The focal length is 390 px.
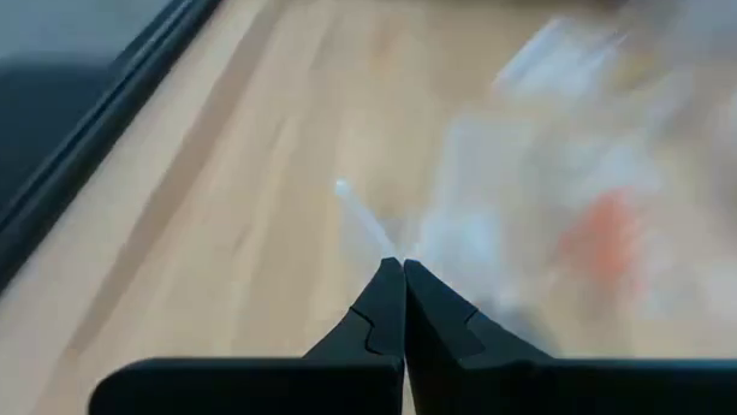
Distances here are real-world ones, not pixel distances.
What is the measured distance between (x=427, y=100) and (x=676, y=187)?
23.1 cm

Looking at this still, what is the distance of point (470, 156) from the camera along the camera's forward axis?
0.340 metres

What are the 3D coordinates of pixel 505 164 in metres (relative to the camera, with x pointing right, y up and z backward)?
(0.118, 0.037, -0.335)

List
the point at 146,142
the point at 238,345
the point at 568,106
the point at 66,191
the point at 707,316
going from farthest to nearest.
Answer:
the point at 568,106
the point at 146,142
the point at 66,191
the point at 707,316
the point at 238,345

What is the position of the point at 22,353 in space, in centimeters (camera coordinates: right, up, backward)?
(-19.1, -8.0, -21.1)

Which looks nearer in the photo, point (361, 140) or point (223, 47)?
point (361, 140)

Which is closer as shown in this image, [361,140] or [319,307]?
[319,307]

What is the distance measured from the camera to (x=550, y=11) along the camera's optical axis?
557 mm

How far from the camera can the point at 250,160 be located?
0.325 meters

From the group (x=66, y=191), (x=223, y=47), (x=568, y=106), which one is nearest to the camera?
(x=66, y=191)

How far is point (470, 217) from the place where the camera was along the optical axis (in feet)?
0.964

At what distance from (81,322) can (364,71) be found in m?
0.339

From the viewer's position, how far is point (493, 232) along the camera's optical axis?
284 mm

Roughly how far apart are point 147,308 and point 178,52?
1.011ft

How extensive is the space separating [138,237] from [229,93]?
0.601ft

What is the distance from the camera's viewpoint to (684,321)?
0.798ft

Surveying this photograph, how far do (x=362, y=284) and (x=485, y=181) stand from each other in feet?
0.461

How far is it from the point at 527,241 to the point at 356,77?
0.248m

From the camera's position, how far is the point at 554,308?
245 millimetres

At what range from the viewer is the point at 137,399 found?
0.035 meters

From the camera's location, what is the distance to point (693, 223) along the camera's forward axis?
0.983ft

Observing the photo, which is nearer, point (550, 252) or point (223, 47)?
point (550, 252)

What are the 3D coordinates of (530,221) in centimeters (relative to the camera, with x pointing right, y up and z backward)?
(12.2, -1.1, -29.3)
